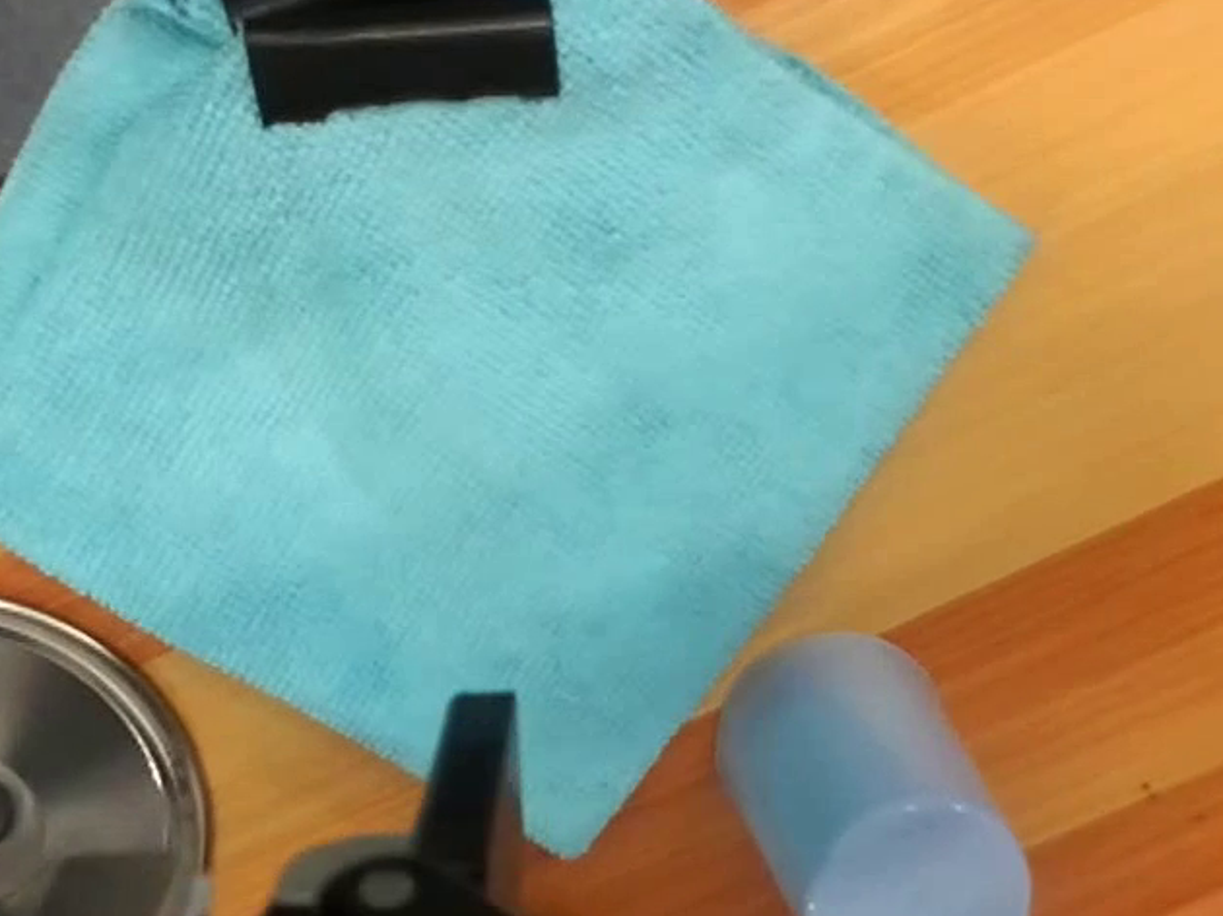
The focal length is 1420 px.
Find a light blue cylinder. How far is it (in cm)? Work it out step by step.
Pixel: (890, 849)
Endpoints: (772, 872), (971, 765)
Size in pixels = √((971 − 772)² + (872 − 765)²) = 226 px
True size ≈ 4.0 cm
Depth = focal length × true size ÷ size in pixels = 1420 × 4.0 ÷ 226 = 25.1 cm
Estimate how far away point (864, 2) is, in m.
0.269
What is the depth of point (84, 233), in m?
0.248
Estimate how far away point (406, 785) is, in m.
0.301
